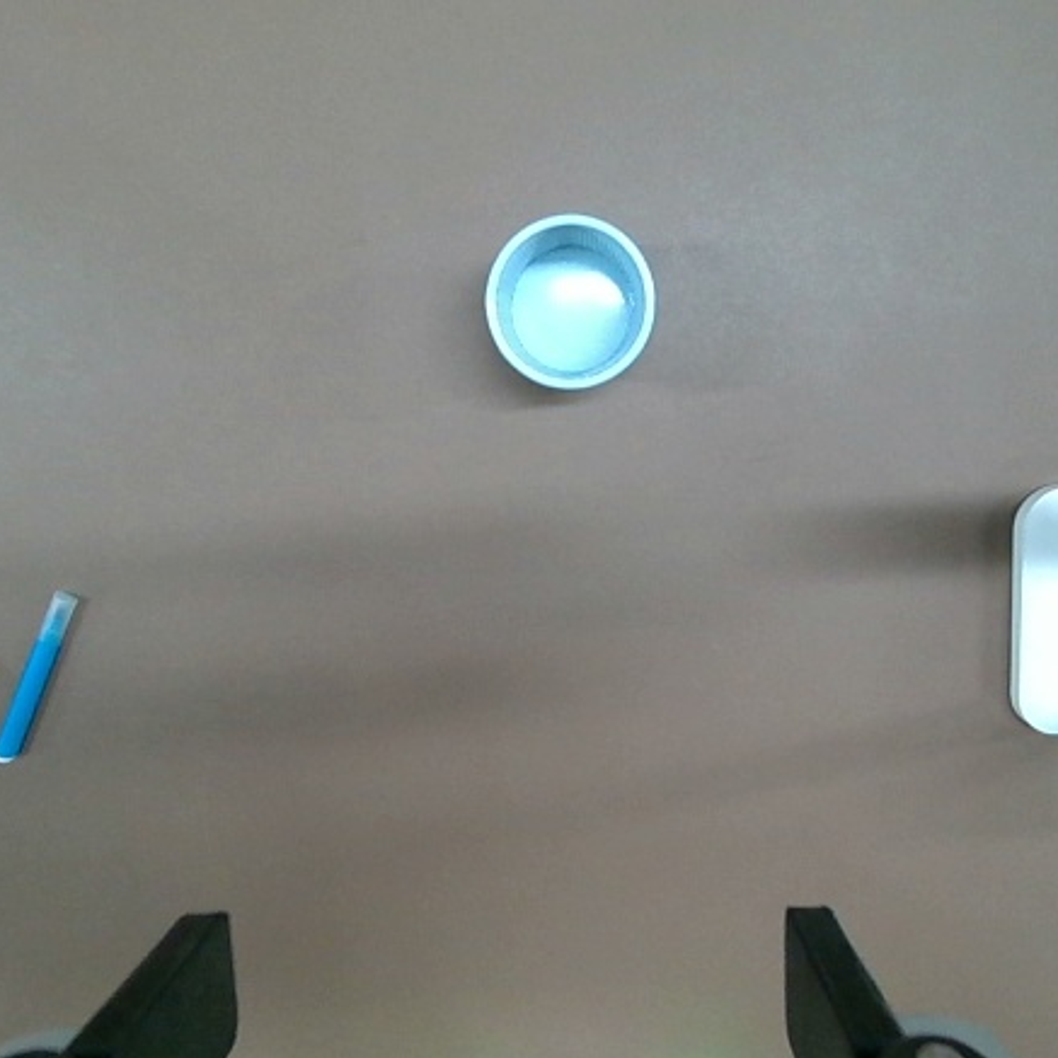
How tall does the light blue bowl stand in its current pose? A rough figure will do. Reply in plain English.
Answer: It stands 7 centimeters high.
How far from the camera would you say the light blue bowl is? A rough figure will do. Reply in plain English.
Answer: I'd estimate 58 centimeters.
